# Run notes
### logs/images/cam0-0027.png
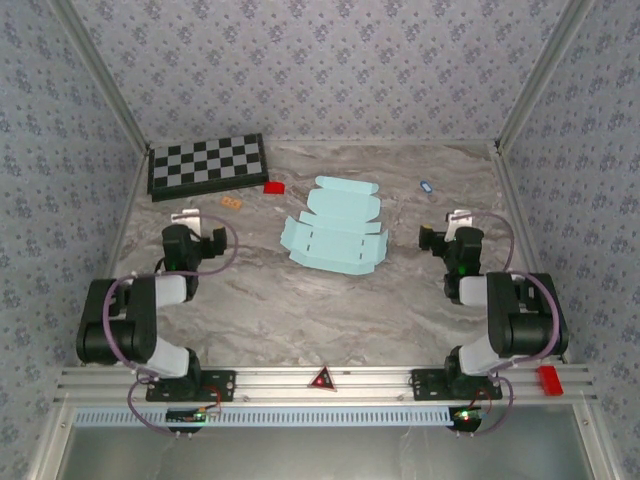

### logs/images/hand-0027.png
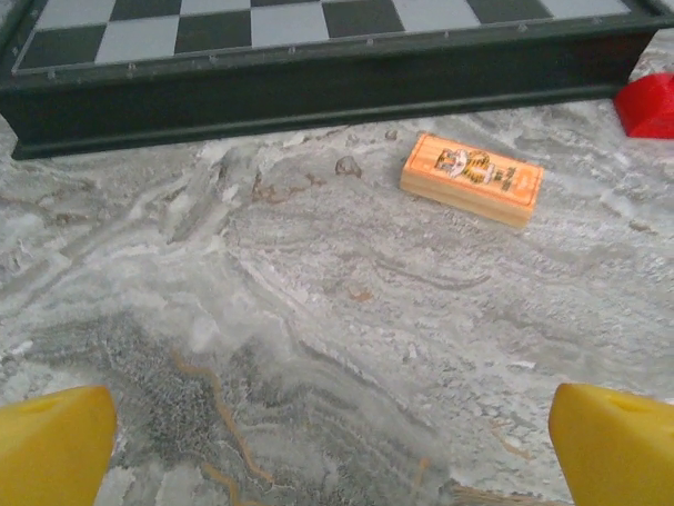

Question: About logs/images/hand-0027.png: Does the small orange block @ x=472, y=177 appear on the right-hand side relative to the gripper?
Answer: Yes

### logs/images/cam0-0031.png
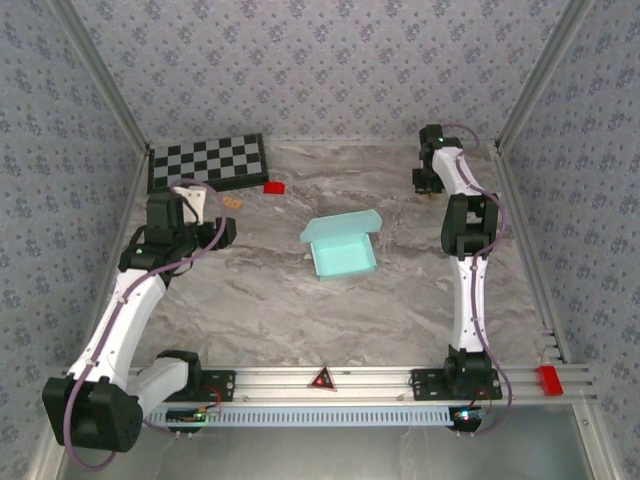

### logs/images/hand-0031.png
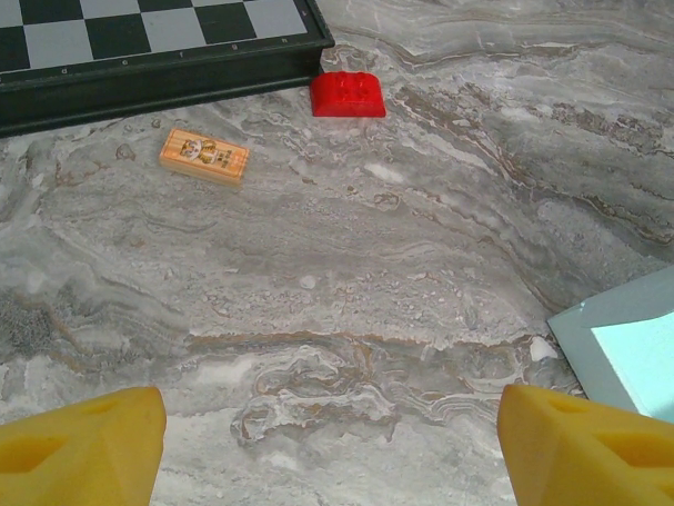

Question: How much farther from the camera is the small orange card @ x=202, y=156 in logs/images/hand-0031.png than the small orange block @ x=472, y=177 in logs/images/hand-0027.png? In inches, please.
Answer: 4.7

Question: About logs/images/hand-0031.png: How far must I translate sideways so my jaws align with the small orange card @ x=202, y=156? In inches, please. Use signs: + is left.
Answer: 3.7

